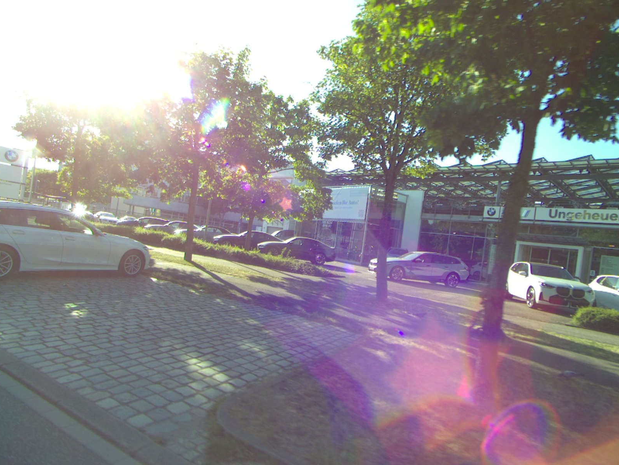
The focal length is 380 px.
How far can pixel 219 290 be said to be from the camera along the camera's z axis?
9.07 metres

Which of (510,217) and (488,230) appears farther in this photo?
(488,230)

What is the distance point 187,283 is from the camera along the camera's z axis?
9311 mm

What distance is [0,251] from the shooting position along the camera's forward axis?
22.6ft

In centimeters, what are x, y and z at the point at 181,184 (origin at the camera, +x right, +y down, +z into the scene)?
(-472, -169, 1399)

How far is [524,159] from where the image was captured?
4.23 metres

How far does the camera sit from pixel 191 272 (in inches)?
446

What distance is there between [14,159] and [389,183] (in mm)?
37306

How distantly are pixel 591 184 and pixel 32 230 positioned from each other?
3647 centimetres

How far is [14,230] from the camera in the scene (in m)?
7.16

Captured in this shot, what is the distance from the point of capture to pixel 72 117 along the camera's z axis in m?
19.6

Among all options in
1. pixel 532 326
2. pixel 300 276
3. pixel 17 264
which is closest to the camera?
pixel 17 264

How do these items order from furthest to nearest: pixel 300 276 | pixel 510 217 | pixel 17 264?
pixel 300 276
pixel 17 264
pixel 510 217

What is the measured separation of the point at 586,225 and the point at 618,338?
52.1 feet

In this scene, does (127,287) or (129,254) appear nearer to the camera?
(127,287)

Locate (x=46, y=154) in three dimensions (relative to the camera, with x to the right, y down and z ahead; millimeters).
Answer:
(-11853, -3367, 17011)

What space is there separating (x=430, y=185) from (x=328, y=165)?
2773 centimetres

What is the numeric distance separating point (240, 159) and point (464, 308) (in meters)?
8.42

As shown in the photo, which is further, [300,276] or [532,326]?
[300,276]

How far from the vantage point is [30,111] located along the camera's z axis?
17.9 meters

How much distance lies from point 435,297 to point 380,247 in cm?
456

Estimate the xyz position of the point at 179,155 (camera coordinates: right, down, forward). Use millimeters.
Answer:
(-5234, -2960, 15346)

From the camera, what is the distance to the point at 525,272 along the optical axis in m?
15.2
